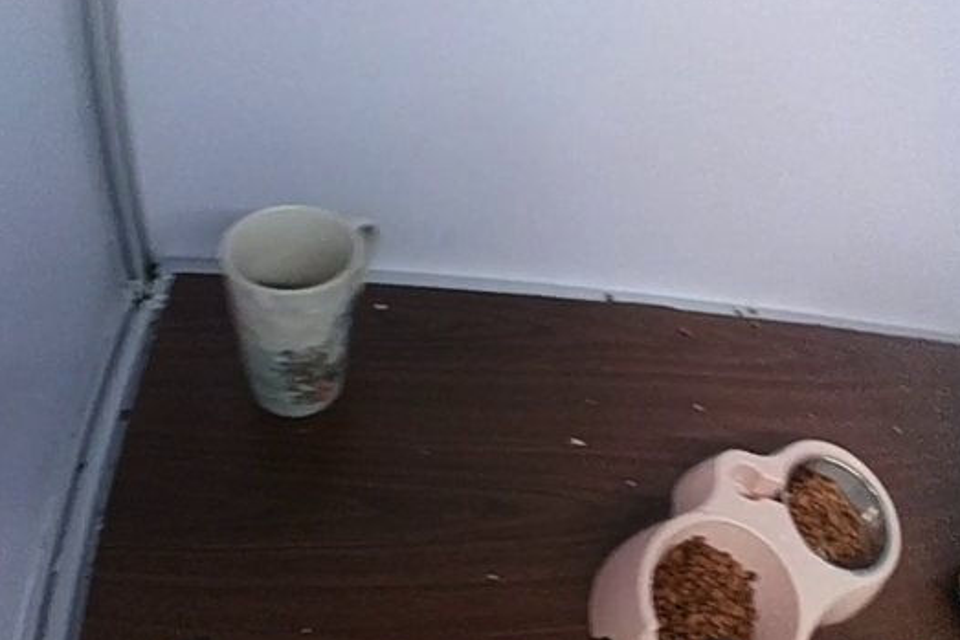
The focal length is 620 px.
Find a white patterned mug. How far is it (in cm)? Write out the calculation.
Pixel: (294, 259)
Endpoints: (228, 294), (349, 323)
Size in the image = sqrt((349 - 228)^2 + (323 - 294)^2) = 124 px
Physical size: about 8.3 cm
Depth = focal length * physical size / size in the image = 620 * 8.3 / 124 = 41.5 cm
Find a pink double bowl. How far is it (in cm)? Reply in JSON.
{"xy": [729, 505], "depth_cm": 41.3}
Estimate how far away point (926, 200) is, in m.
0.582
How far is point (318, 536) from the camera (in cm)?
40.4
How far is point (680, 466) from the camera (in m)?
0.498
